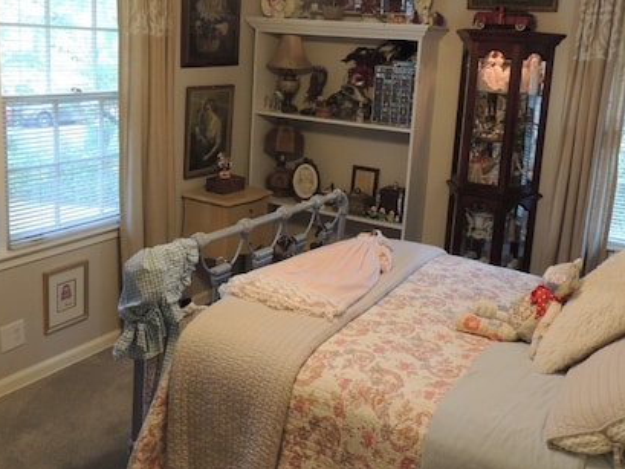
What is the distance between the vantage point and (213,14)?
380 centimetres

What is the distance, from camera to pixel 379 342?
6.87 ft

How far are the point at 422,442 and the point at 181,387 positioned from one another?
77cm

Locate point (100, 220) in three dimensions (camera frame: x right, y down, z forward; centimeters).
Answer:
(-113, -8, 347)

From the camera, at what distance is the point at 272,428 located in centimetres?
190

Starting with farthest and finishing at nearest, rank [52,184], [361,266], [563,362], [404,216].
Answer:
[404,216] → [52,184] → [361,266] → [563,362]

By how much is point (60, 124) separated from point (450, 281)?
199 cm

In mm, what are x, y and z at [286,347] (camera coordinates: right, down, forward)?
(-78, 335, 1989)

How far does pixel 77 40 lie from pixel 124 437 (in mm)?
1860

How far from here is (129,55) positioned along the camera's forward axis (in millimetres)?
3288

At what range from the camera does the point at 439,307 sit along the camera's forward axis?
2.41m

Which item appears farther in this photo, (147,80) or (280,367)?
(147,80)

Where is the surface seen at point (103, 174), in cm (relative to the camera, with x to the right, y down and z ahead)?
(-111, -32, 344)

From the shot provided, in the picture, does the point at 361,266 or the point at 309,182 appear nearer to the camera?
the point at 361,266

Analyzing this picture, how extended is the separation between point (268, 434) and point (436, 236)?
98.3 inches

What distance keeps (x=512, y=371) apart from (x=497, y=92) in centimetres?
210

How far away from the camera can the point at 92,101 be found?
10.7ft

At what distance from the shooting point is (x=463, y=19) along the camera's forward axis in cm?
380

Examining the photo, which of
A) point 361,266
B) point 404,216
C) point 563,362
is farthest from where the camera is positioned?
point 404,216

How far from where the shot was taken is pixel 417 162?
3916 millimetres

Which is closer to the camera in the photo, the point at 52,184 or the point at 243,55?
the point at 52,184

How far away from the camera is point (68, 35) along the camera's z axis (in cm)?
308

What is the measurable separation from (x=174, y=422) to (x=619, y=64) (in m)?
2.84
